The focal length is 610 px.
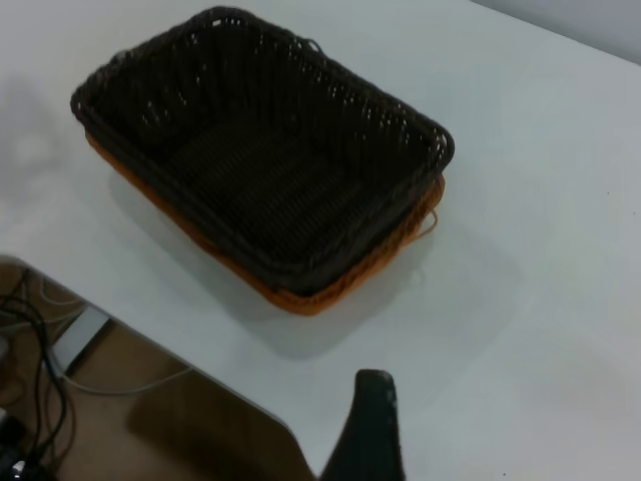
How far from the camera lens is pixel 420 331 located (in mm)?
556

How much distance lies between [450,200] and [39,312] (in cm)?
116.2

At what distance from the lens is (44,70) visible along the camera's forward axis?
2.381ft

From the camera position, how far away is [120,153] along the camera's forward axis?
0.494 meters

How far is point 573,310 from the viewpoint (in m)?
0.564

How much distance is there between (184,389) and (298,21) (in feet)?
2.924

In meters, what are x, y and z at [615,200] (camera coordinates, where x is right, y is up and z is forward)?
(0.304, 0.045, 0.623)

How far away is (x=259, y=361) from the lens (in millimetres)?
546

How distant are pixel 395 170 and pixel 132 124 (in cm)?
25.4

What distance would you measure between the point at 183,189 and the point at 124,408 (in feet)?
3.324

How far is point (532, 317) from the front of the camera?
22.10 inches

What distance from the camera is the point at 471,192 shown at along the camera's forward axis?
63.1cm

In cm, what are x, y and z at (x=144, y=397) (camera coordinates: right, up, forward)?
(-37.7, -33.6, 135.8)

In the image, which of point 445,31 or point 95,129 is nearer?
point 95,129

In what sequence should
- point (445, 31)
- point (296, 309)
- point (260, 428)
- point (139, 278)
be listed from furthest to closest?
point (260, 428) > point (445, 31) > point (139, 278) > point (296, 309)

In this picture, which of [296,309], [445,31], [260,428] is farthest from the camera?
[260,428]

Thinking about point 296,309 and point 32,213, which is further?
point 32,213

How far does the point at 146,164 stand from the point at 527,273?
361mm

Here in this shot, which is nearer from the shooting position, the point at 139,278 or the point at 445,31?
the point at 139,278

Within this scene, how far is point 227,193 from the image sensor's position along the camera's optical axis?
1.956 ft

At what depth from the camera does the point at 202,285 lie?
58.4cm

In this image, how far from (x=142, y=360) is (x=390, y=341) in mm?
981

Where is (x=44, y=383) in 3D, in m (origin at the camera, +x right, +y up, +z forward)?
(-0.605, -0.308, 1.375)
